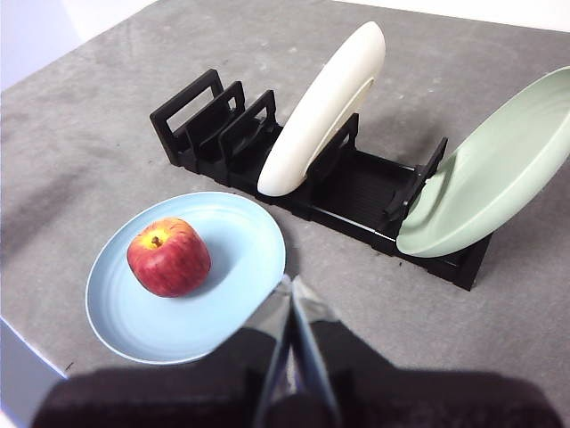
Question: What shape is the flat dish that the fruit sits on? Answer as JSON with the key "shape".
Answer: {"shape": "round"}

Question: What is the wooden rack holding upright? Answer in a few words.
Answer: The rack is black, not wooden; it holds dishes.

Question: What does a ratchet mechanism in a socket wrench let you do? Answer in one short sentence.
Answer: It lets you keep turning a fastener one way without lifting the wrench off between strokes.

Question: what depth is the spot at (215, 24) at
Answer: 80.7 cm

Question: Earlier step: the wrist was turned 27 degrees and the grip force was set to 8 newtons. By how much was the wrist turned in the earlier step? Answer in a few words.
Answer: 27 degrees

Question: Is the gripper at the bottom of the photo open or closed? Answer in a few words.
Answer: It looks closed.

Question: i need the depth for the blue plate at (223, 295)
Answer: 39.6 cm

